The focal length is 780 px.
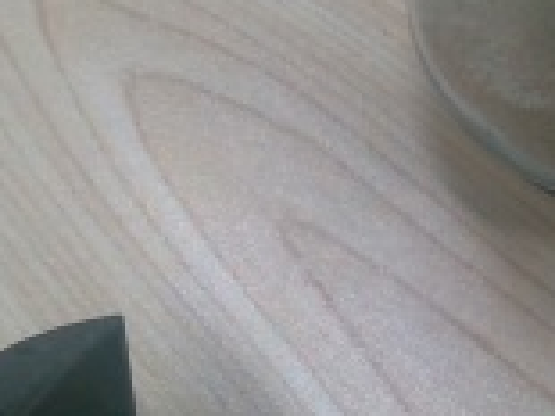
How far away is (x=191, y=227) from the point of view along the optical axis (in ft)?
0.420

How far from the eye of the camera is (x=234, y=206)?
12.9 cm

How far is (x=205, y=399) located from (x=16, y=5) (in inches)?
3.36

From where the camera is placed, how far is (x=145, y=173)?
134 millimetres

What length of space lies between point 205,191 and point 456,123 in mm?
43

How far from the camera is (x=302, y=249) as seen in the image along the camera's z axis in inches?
4.84

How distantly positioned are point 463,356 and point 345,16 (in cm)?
6.8

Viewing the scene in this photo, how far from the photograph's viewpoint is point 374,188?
12.6 centimetres

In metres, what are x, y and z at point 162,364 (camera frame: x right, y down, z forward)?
(-0.016, 0.023, 0.117)

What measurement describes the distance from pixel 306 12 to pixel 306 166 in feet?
0.109

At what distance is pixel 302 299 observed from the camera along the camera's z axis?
4.66 inches

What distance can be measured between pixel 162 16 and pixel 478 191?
0.067 metres

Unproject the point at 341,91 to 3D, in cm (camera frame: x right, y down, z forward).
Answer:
(1.2, -2.0, 13.7)

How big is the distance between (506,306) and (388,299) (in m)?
0.018

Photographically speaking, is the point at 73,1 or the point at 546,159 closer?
the point at 546,159

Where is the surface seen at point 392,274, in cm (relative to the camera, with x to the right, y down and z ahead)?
(1.8, 1.0, 11.8)

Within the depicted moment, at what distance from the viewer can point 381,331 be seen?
114 millimetres

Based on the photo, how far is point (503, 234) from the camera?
0.119 metres

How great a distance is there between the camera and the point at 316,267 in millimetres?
121
